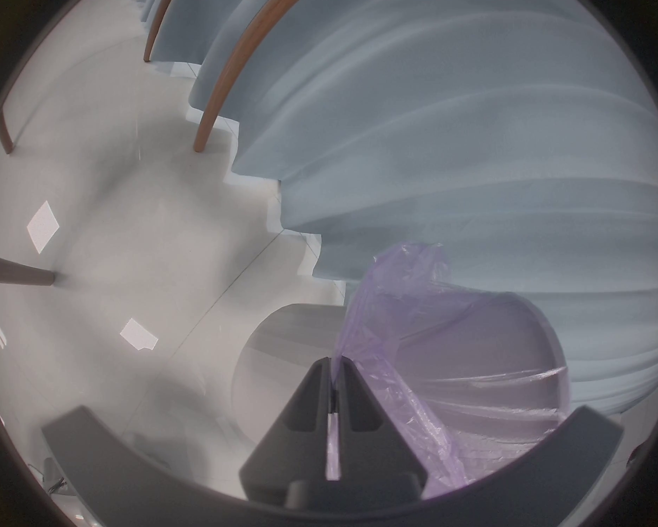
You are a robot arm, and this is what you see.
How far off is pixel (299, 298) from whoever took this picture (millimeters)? 565 millimeters.
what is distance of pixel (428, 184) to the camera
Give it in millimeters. 224 millimeters.
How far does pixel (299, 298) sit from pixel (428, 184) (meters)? 0.469 meters.
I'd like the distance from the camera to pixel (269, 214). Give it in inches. 19.4 inches.
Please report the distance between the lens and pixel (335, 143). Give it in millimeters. 317 millimeters.
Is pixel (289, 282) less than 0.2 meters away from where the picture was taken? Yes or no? No.
